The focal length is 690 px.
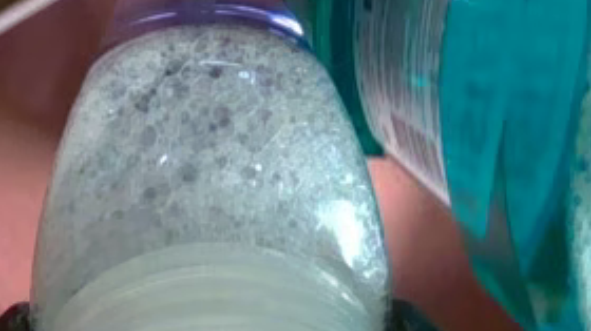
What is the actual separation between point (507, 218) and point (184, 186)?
44 millimetres

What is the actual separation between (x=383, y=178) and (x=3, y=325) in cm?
16.0

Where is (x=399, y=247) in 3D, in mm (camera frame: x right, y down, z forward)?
(34, 27, 238)

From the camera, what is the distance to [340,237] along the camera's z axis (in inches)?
3.39

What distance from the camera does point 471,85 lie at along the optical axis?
0.333 feet

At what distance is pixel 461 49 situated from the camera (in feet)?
0.339

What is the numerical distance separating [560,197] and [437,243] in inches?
6.14

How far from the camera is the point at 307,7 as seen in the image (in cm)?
20.4

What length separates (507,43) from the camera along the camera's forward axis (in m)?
0.093

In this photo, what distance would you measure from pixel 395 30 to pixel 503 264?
56 millimetres

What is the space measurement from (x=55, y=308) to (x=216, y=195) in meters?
0.023

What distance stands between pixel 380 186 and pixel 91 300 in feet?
0.532

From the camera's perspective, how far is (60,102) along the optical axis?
0.202 m

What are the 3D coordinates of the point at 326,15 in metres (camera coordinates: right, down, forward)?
(0.008, -0.041, 0.187)

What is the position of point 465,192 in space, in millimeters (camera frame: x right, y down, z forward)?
(25, 4, 107)

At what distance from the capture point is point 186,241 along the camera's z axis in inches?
3.08

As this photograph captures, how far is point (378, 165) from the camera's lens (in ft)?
0.745

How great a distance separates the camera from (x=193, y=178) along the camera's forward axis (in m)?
0.083
